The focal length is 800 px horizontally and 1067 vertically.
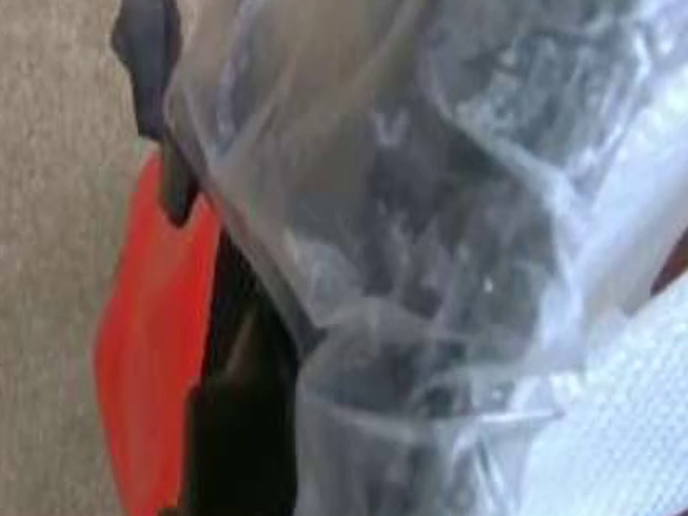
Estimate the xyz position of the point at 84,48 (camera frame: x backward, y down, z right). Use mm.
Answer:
(-436, -87, -144)

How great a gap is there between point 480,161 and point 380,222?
0.040 ft

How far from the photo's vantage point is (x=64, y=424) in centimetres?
39.3

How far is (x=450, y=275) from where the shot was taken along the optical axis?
0.09 m

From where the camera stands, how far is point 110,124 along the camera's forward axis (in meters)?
0.43

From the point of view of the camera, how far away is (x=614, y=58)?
86 millimetres

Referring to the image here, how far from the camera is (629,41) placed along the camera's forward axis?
0.09 meters

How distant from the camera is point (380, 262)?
0.09 m

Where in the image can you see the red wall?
[151,347]

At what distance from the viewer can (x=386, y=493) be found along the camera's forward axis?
3.39 inches

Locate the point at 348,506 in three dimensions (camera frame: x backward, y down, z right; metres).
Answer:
(-0.087, 0.020, 0.000)

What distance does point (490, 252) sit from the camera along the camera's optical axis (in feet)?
0.28

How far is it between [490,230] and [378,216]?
1.3 cm
